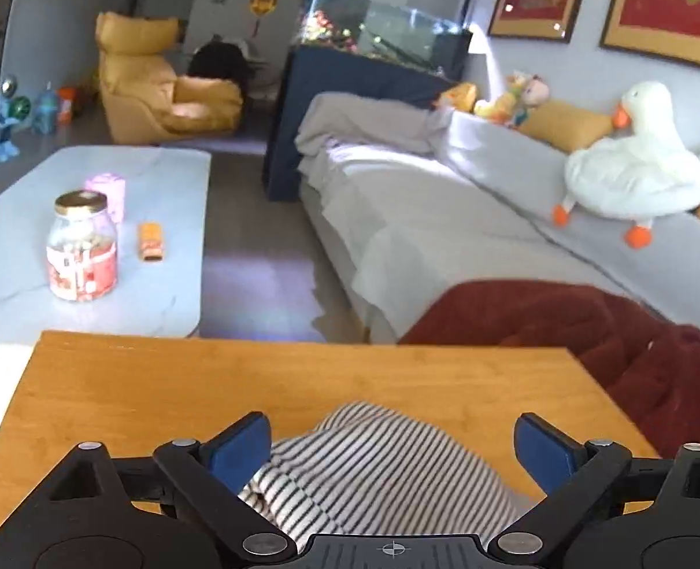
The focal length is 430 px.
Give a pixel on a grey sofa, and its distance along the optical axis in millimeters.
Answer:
(448, 221), 1160 millimeters

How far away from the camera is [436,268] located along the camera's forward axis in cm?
89.0

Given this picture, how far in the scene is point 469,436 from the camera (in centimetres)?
33.3

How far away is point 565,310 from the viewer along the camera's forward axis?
625mm

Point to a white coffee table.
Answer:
[3, 268]

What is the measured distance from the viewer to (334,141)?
6.093 ft

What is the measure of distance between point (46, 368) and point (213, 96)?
2.25m

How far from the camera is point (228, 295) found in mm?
1438

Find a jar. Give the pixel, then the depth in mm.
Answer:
(81, 247), 530 mm

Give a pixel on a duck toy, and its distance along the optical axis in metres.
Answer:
[633, 169], 1.010 metres

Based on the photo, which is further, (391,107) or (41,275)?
(391,107)

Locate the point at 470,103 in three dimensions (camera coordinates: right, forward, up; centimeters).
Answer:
(62.3, 211.3, 98.0)

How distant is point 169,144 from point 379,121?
3.416ft

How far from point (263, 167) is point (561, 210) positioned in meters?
2.06

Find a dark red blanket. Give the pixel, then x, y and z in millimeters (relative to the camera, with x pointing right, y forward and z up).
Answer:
(622, 348), at (421, 572, -96)

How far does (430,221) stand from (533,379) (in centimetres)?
76.1

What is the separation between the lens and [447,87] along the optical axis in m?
2.25

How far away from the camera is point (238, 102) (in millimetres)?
2249

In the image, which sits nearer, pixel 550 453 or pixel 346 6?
pixel 550 453

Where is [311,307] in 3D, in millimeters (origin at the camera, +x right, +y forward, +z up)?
(-130, 1472, -77)

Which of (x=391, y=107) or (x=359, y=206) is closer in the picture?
(x=359, y=206)

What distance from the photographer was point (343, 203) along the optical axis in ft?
4.69
